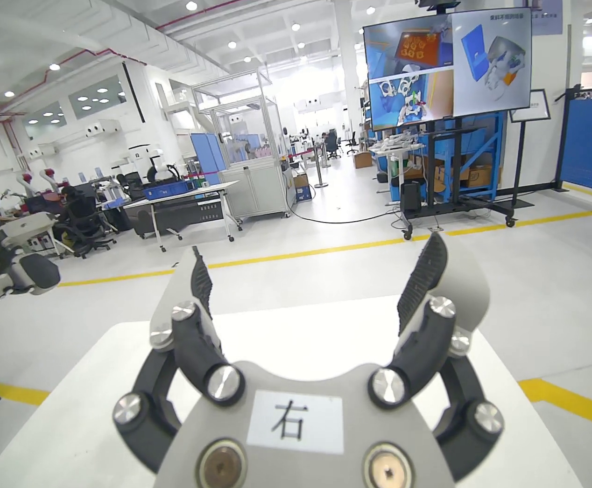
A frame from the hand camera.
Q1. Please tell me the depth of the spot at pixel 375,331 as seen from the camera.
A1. About 0.49m.

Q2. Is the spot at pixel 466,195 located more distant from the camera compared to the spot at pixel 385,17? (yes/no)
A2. No.

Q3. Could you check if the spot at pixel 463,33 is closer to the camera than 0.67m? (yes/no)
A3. No.

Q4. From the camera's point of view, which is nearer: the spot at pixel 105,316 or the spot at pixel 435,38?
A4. The spot at pixel 435,38.

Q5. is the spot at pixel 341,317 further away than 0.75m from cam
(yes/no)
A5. No.

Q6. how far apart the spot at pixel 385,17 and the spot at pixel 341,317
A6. About 7.37m.

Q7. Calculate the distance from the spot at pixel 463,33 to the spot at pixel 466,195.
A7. About 1.59m.

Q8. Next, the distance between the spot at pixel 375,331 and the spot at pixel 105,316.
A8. About 2.53m.

